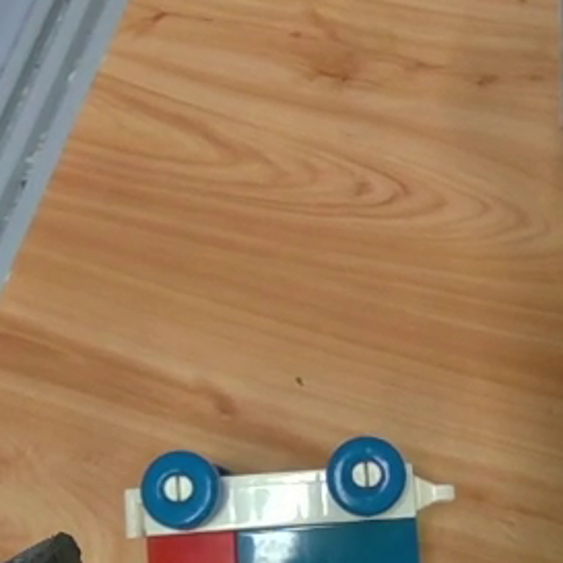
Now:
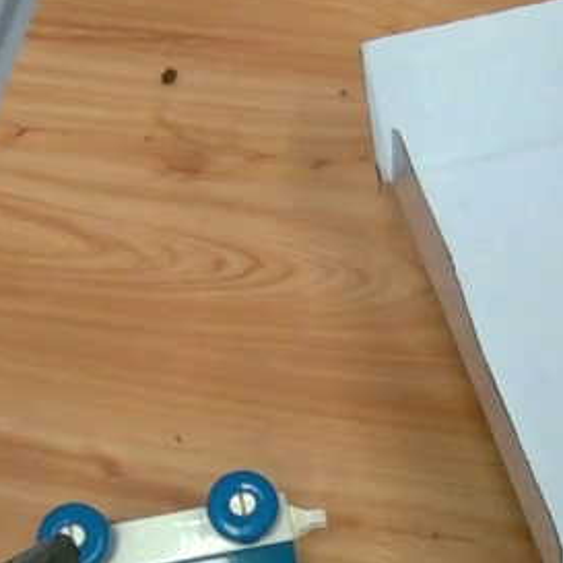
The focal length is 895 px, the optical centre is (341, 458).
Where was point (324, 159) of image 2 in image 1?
[491, 75]
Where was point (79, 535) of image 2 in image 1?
[183, 487]
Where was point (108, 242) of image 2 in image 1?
[242, 151]
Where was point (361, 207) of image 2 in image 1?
[529, 135]
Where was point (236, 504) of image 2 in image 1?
[359, 473]
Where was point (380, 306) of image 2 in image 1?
[537, 253]
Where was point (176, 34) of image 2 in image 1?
out of view
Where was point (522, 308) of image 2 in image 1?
out of view
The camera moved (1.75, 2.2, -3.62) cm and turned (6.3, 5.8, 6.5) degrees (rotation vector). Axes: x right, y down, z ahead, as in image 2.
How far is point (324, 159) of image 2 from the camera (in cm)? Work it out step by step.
Match in image 1: (491, 75)
Lens distortion: small
Without the rotation = (491, 75) rotated by (-6.3, -5.8, -6.5) degrees = (359, 181)
Parallax in x = 359 − 324 = 35 px
Pixels from centre = 359 − 341 = 18 px
Depth = (focal length × move right − pixels from centre × move ahead) ÷ parallax = (895 × 1.75 − 18 × (-3.62)) ÷ 35 = (1566.25 − (-65.16)) ÷ 35 = 1631.41 ÷ 35 = 46.6 cm
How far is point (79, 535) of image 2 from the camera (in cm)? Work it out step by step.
Match in image 1: (183, 487)
Lens distortion: small
Without the rotation = (183, 487) rotated by (-6.3, -5.8, -6.5) degrees = (96, 612)
Parallax in y = 612 − 535 = 77 px
Pixels from centre = 612 − 458 = 154 px
Depth = (focal length × move down − pixels from centre × move ahead) ÷ parallax = (895 × 2.2 − 154 × (-3.62)) ÷ 77 = (1969 − (-557.48)) ÷ 77 = 2526.48 ÷ 77 = 32.8 cm
